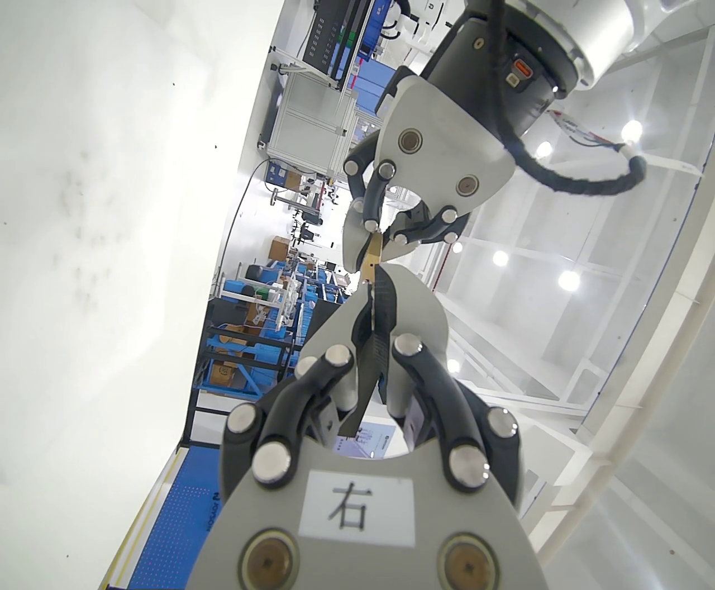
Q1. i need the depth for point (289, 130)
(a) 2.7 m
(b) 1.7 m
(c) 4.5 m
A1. a

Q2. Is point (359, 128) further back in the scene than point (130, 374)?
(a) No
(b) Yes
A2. b

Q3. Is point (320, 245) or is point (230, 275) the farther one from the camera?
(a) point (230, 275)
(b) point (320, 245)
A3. b

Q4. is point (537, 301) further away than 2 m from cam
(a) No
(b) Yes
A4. b

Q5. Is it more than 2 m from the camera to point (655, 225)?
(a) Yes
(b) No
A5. a

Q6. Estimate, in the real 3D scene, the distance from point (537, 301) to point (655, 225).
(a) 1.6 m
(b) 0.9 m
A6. a

